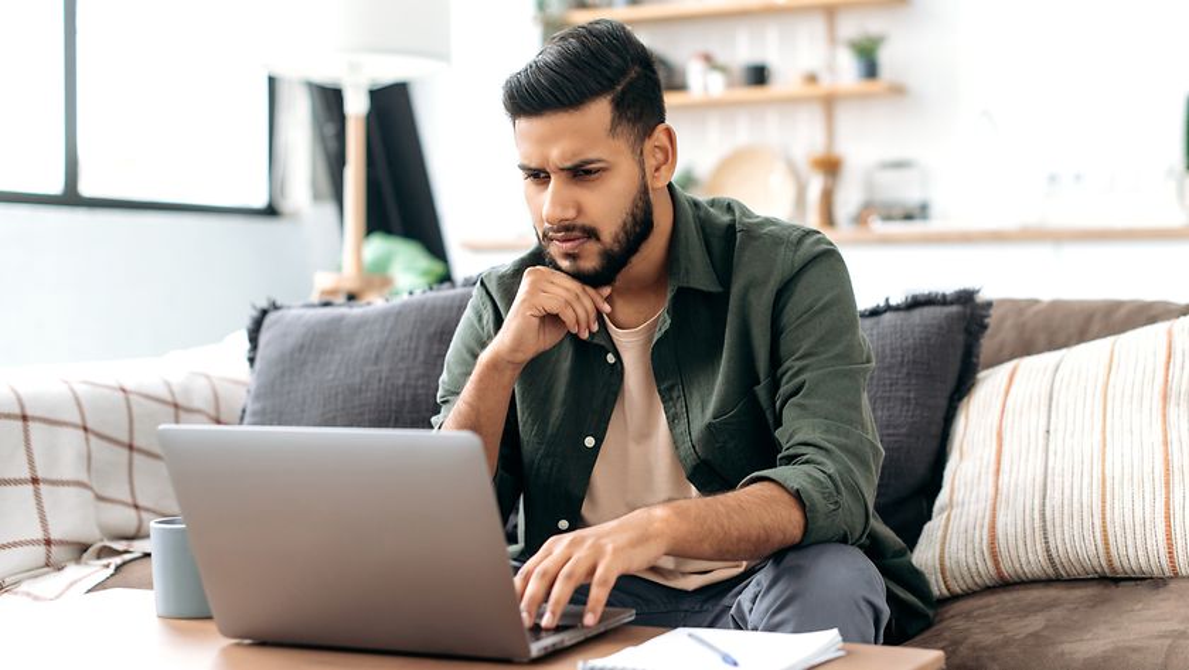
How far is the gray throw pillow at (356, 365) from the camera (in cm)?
235.7
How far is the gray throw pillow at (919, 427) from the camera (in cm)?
210.4
